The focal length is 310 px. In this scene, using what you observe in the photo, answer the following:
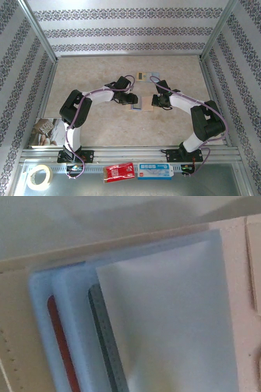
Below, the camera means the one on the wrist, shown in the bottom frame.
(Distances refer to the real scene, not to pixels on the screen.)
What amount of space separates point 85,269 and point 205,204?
0.06 metres

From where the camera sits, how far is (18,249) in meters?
0.10

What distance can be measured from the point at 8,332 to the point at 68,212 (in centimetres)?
4.2

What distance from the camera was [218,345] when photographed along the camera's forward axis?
111 mm

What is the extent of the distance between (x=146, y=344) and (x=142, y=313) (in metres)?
0.01

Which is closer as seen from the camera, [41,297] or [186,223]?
[41,297]

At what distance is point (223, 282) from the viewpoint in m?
0.12

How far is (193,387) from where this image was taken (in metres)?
0.10

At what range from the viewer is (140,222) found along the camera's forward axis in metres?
0.11

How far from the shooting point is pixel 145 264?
0.319 feet

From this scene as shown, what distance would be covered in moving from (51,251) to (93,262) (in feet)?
0.05

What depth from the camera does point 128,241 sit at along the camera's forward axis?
11.2cm

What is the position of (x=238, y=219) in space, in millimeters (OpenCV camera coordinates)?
(46, -31, 130)

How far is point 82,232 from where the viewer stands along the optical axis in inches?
4.12

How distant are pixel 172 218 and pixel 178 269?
1.03 inches

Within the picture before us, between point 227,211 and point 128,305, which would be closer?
point 128,305

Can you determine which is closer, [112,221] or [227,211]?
[112,221]

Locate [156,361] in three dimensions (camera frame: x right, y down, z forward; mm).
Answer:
(8, 22, 98)

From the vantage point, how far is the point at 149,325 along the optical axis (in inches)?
3.81

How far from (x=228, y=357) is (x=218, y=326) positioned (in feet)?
0.04

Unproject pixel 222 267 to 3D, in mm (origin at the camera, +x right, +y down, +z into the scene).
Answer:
(35, -10, 115)
